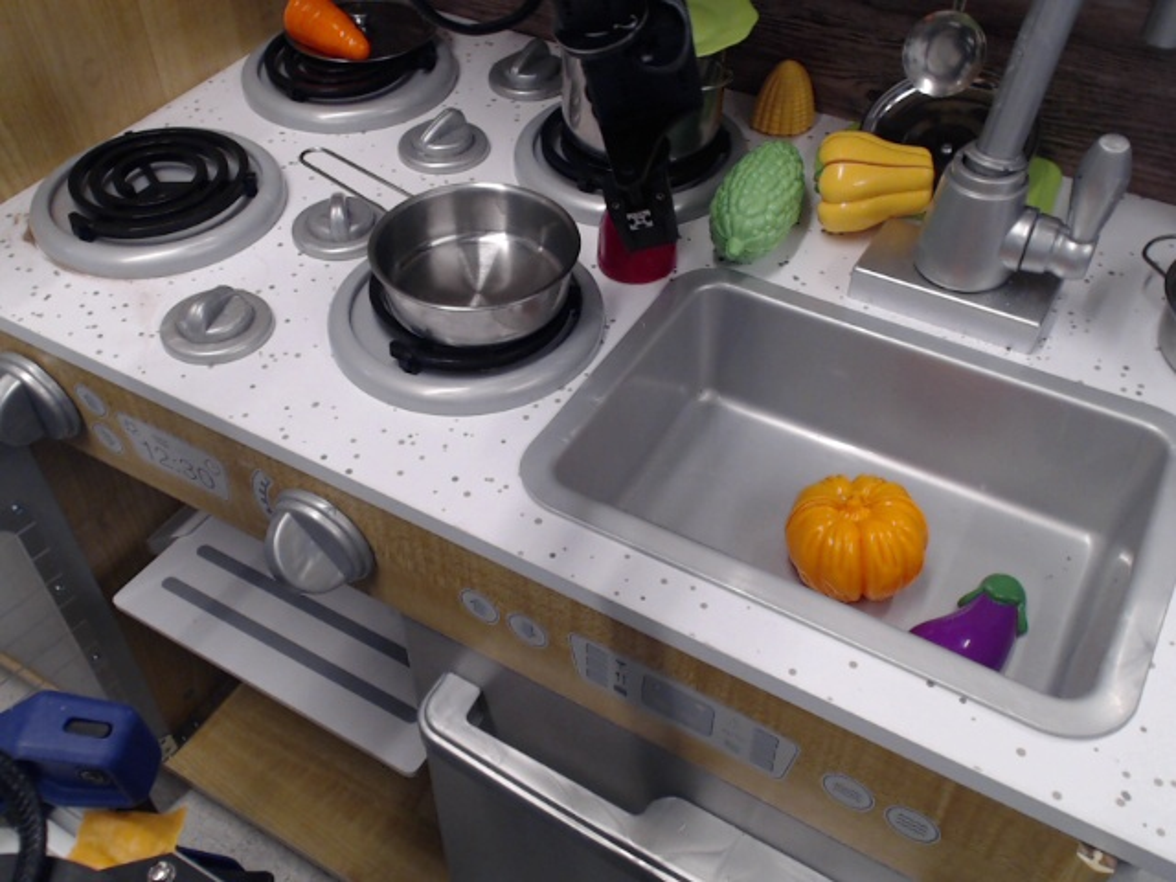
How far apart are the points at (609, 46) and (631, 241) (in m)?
0.10
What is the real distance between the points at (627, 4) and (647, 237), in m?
0.11
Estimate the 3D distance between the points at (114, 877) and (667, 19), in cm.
36.6
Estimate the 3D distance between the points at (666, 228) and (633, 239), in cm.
1.6
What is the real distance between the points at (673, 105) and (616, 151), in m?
0.03
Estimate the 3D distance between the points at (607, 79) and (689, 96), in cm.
3.7
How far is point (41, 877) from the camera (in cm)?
25.6
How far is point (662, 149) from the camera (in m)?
0.56
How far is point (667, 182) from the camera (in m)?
0.49
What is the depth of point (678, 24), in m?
0.46
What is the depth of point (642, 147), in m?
0.48
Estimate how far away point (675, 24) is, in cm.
45.8
